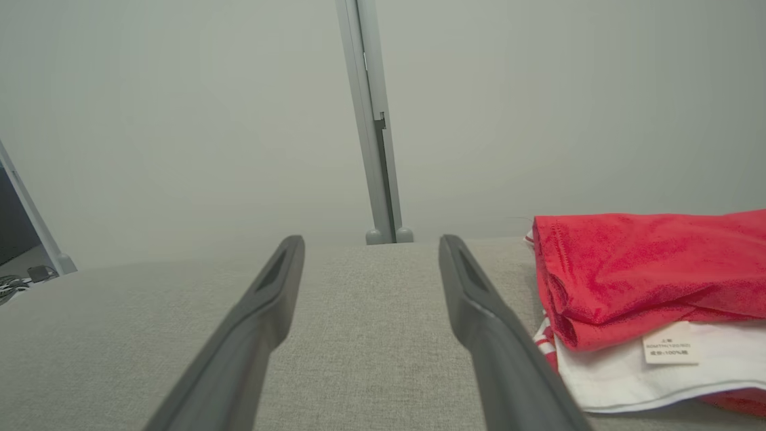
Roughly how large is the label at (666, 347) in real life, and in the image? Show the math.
Physical size ≈ 2.6 cm
Edges: (645, 353), (691, 341)
Size in the image = √((691 - 645)² + (353 - 341)²) = 48 px
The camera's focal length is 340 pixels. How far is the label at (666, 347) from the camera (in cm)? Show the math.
Distance = focal length · physical size / size in the image = 340 · 2.6 / 48 = 18.4 cm
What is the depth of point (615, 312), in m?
0.205
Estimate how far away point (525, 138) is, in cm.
64.2
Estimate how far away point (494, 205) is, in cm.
70.5
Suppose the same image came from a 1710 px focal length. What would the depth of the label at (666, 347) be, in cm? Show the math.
Distance = focal length · physical size / size in the image = 1710 · 2.6 / 48 = 92.6 cm
